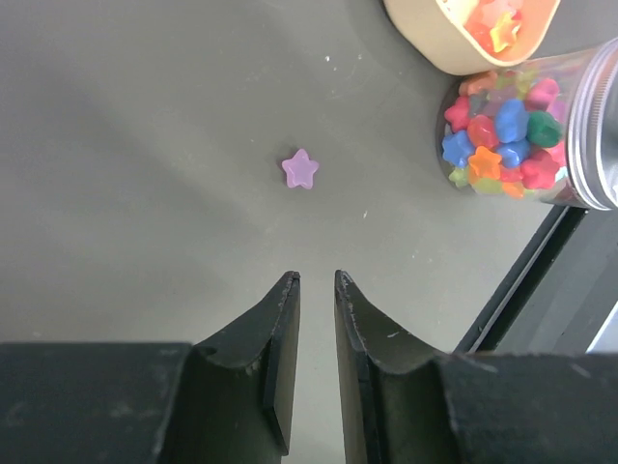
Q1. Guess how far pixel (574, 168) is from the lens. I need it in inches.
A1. Approximately 7.1 in.

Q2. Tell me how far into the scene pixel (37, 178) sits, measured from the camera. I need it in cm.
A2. It's 15.8 cm away.

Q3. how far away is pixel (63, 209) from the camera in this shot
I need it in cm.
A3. The depth is 16.5 cm.

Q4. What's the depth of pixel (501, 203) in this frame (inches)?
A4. Approximately 11.5 in.

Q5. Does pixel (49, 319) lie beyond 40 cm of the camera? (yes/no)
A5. no

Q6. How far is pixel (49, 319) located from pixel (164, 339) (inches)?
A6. Approximately 2.0 in.

